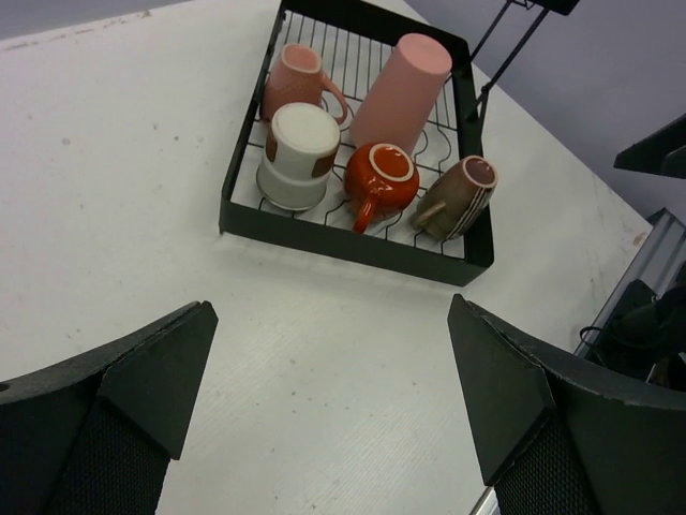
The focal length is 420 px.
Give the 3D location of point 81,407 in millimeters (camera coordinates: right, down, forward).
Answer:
(-51, 28, 79)

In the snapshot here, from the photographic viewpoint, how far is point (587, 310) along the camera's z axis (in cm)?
54.2

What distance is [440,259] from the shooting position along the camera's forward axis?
42.0 centimetres

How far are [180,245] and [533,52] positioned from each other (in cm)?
65.9

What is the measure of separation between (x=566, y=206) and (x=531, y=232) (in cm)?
10.1

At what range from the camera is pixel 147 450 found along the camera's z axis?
10.6cm

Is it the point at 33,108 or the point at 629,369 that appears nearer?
the point at 33,108

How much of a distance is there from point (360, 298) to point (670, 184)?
1.904 feet

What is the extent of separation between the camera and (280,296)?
42.2 centimetres

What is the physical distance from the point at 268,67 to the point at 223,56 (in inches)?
2.99

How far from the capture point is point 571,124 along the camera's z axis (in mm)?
723

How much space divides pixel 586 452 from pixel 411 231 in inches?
16.90

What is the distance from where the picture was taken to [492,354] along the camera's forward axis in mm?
111

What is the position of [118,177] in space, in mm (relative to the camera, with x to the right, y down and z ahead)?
(-239, -86, 429)

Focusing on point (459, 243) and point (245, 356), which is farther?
point (459, 243)

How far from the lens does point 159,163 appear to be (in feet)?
1.481

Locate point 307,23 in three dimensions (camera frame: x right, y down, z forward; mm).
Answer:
(-64, -356, 621)

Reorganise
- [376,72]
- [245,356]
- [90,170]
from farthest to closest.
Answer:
[376,72], [90,170], [245,356]

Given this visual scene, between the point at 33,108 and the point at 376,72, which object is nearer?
the point at 33,108

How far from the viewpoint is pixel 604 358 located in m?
0.496

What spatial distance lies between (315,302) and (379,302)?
71 millimetres

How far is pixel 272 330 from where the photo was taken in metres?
0.403

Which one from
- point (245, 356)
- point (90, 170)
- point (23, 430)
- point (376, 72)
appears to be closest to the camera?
point (23, 430)
